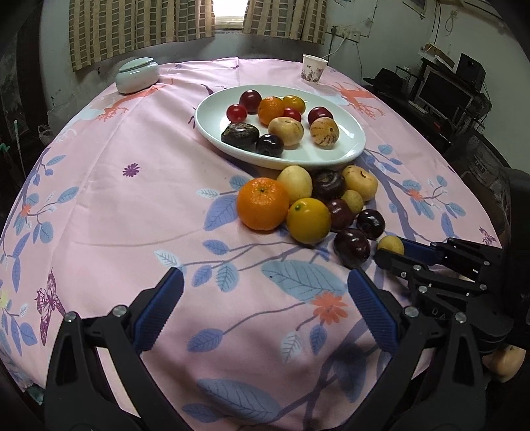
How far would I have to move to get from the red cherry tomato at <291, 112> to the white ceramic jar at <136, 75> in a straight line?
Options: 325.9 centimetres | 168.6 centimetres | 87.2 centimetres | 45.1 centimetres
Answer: 45.1 centimetres
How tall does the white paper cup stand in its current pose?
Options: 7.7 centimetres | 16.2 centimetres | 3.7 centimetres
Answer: 7.7 centimetres
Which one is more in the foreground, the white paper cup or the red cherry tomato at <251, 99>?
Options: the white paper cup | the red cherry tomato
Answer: the red cherry tomato
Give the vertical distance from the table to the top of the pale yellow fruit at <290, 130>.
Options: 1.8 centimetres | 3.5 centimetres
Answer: 3.5 centimetres
